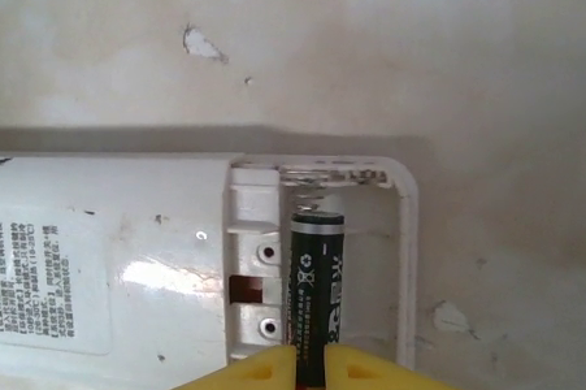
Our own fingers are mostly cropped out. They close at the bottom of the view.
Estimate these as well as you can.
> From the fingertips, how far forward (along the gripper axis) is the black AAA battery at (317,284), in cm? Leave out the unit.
0.9
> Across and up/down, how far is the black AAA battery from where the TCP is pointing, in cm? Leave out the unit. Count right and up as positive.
0.1, 1.3
